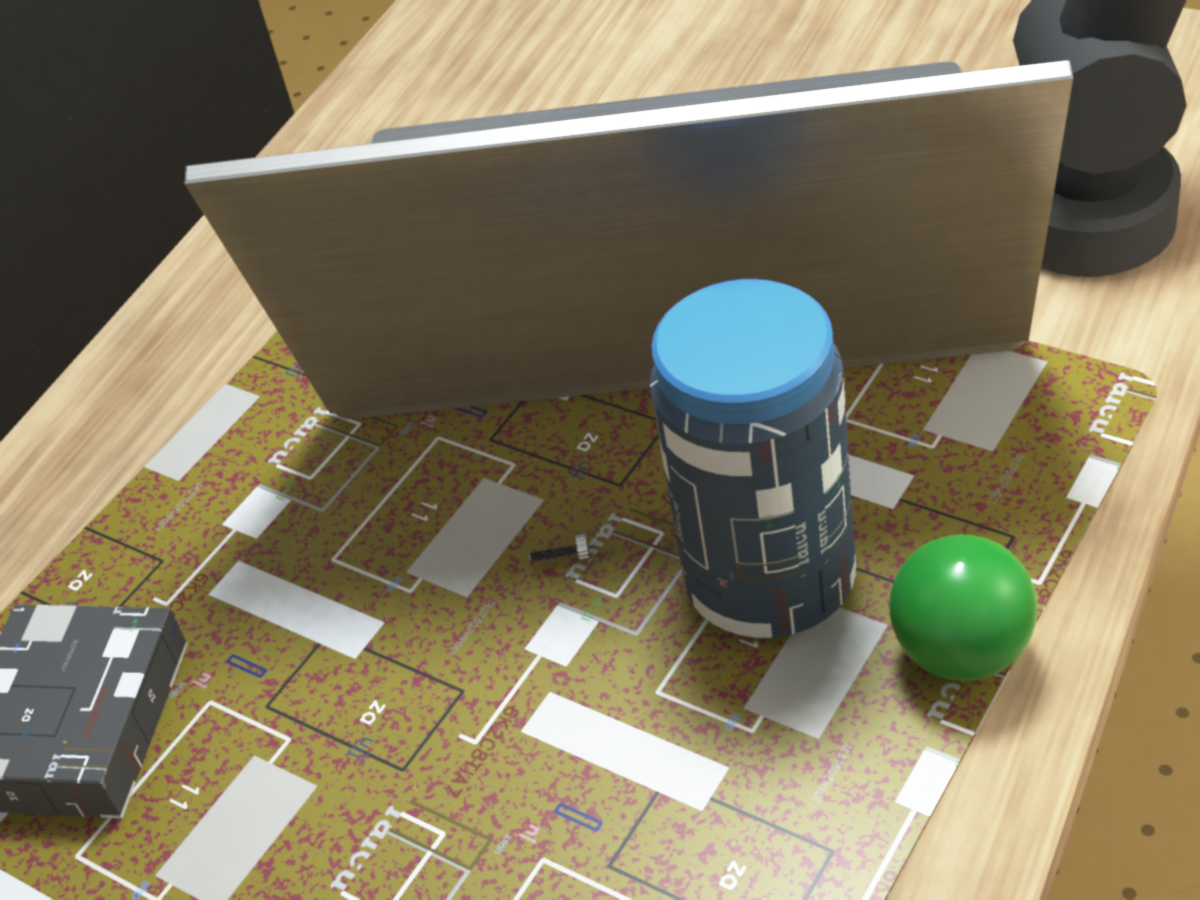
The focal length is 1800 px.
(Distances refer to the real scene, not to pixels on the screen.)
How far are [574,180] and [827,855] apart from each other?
0.272 meters

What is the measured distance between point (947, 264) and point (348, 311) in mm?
256

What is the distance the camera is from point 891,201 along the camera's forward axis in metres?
0.717

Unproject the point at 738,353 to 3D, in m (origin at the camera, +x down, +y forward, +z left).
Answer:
(-0.035, 0.659, -0.051)

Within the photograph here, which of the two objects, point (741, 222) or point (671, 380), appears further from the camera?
point (741, 222)

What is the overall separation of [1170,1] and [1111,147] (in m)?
0.071

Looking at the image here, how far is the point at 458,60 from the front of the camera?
3.550ft

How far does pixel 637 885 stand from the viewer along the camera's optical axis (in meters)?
0.671

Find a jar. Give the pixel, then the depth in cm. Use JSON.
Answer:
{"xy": [756, 456], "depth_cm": 66.0}

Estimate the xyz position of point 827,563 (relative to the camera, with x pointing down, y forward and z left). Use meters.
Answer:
(0.045, 0.716, -0.090)

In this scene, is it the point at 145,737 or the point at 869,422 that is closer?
the point at 145,737

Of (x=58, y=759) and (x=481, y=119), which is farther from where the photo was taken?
(x=481, y=119)

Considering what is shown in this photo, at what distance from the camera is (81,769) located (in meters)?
0.713

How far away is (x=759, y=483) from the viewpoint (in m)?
0.670

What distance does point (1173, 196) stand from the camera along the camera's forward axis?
854 millimetres

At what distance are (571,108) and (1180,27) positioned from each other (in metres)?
0.340

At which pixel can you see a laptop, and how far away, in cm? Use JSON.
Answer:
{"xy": [647, 228], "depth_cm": 72.7}

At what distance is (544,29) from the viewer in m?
1.092

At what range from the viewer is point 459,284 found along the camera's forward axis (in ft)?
2.494
